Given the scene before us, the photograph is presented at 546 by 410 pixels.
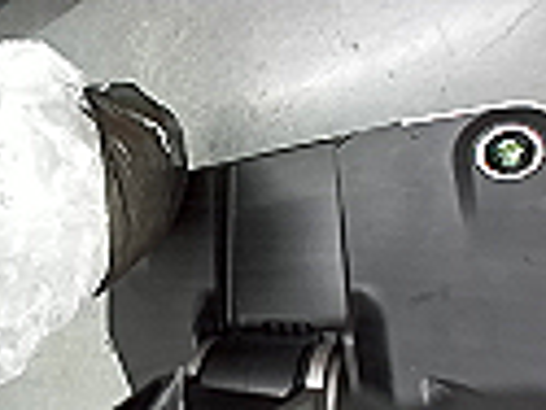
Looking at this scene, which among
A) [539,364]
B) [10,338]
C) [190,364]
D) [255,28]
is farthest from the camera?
[255,28]

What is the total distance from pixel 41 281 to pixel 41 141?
122mm

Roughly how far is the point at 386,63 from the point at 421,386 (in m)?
0.547

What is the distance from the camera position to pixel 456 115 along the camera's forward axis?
0.430m

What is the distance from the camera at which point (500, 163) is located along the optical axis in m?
0.403

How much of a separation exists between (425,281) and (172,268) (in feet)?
1.169

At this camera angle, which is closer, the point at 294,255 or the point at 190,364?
the point at 190,364

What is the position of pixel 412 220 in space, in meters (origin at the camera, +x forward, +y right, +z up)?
(0.435, 0.149, -0.016)

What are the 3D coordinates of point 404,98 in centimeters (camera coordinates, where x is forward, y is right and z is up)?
(71.7, 23.1, 19.0)

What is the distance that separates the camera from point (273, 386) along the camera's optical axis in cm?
38.9

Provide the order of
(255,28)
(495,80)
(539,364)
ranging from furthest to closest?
(255,28), (495,80), (539,364)

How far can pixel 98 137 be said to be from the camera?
1.208 feet

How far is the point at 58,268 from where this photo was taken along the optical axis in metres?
0.336

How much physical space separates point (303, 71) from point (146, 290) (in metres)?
0.512

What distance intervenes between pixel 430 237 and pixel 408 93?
0.377 meters

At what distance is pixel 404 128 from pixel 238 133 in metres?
0.466

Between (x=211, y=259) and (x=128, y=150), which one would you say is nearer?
(x=128, y=150)

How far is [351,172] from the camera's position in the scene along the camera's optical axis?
0.481 m

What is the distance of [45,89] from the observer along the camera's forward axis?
351 millimetres

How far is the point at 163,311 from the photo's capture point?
0.593 metres

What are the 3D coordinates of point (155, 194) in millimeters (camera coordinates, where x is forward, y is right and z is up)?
(435, -132, 12)

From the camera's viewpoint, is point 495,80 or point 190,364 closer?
point 190,364

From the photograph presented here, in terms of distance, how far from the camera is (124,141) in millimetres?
396
